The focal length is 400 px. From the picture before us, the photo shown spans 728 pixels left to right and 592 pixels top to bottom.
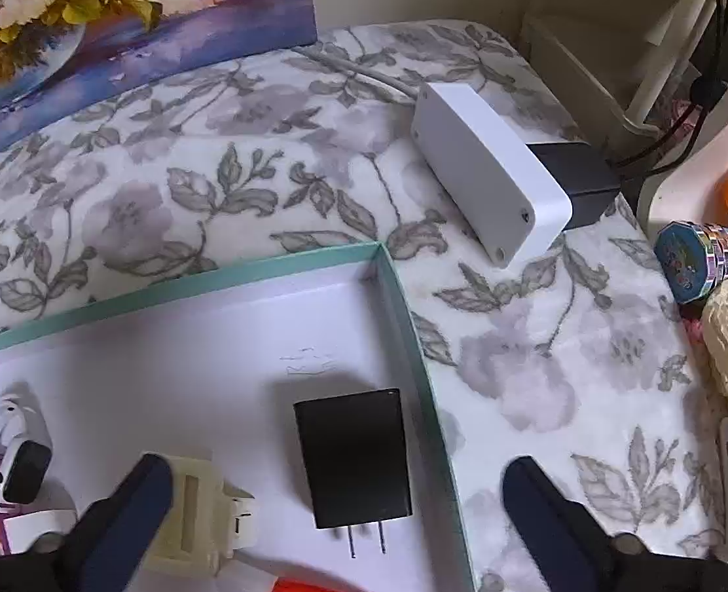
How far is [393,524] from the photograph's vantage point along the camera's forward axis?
6.11 inches

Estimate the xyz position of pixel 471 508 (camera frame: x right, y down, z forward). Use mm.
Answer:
(51, 95, 161)

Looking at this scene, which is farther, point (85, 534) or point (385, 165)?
point (385, 165)

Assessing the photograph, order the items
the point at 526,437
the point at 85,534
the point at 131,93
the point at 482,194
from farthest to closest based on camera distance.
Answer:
the point at 131,93 → the point at 482,194 → the point at 526,437 → the point at 85,534

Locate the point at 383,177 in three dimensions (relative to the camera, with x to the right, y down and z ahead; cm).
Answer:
(1.3, -7.3, 24.1)

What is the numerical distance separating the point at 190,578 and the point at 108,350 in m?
0.127

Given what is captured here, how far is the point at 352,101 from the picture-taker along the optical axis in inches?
10.85

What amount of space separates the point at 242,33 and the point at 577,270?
1.066ft

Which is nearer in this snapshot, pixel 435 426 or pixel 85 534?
pixel 85 534

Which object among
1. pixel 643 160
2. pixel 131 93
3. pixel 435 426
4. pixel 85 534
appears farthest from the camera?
pixel 131 93

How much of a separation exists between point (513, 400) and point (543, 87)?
0.935ft

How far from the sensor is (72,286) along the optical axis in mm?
207

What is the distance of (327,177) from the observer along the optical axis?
240 millimetres

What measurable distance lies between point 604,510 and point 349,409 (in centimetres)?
14.6

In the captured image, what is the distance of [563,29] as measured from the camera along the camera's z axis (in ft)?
1.249

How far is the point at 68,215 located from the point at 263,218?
155 mm

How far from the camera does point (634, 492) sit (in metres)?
0.161

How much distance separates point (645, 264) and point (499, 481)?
178 millimetres

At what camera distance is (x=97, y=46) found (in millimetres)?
250

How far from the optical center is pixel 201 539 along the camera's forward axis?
0.128 meters

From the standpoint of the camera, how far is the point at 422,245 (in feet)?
0.724

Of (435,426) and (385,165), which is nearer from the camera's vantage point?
(435,426)

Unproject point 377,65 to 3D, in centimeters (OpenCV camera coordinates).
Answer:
(1.5, -19.6, 30.1)
